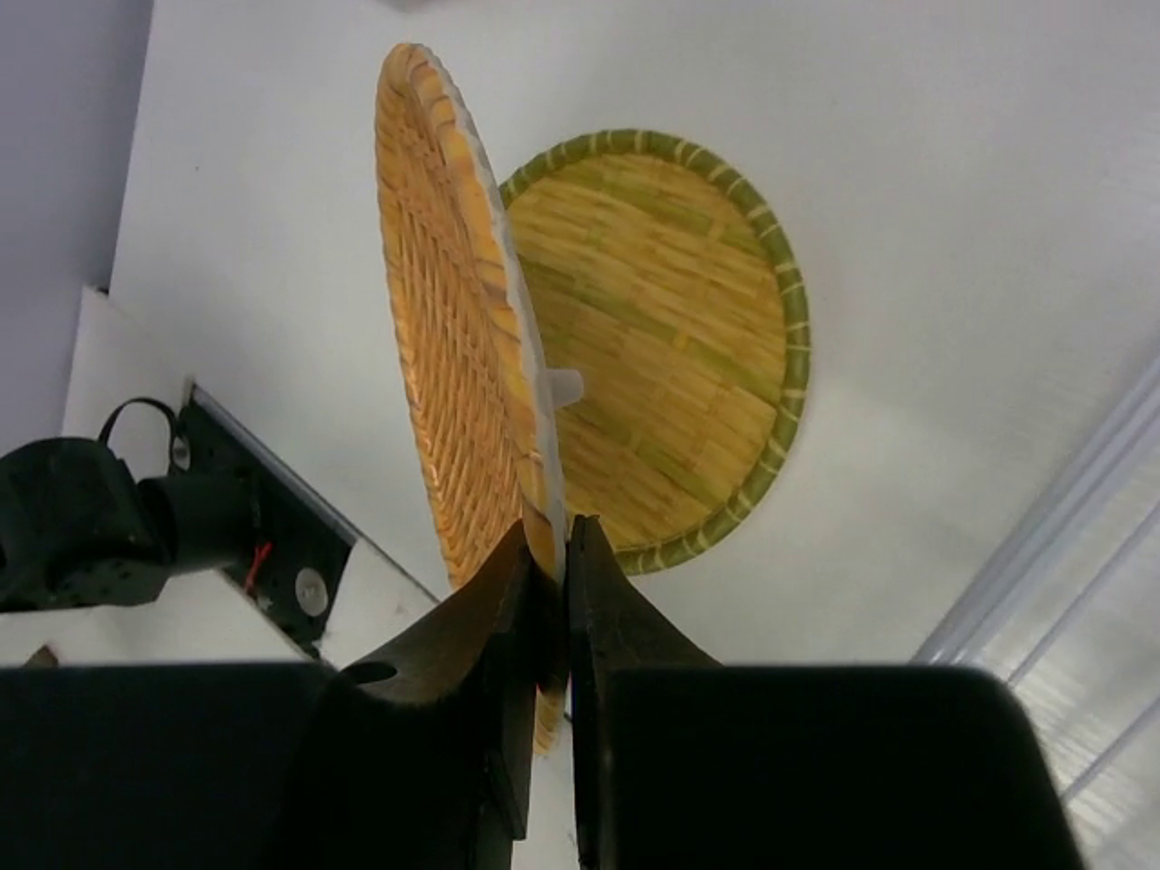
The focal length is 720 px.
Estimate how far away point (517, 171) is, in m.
0.31
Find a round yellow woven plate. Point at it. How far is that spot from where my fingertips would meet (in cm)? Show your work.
Where the fingertips would meet: pixel (558, 533), depth ≈ 14.9 cm
Round yellow woven plate: pixel (662, 272), depth ≈ 27.4 cm
Ahead = object depth - fingertip depth = 27.4 - 14.9 = 12.5 cm
Right of the fingertips ≈ 3.5 cm
Down from the fingertips ≈ -8.3 cm
Straight-line distance = sqrt(ahead^2 + right^2 + down^2) = sqrt(12.5^2 + 3.5^2 + (-8.3)^2) = 15.4 cm
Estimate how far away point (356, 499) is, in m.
0.41
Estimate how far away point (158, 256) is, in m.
0.54
